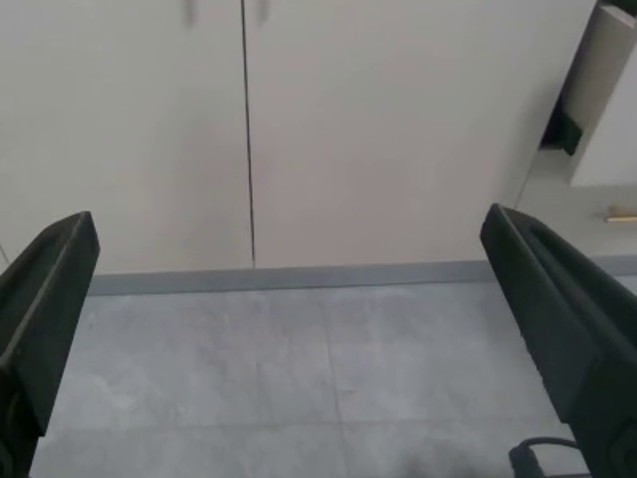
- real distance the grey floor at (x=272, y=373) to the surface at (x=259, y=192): 315 mm
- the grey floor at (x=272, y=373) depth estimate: 883 mm
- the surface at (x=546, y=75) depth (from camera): 724 mm
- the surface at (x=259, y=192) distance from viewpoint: 792 mm
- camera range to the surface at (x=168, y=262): 864 mm
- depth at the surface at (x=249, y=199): 799 mm
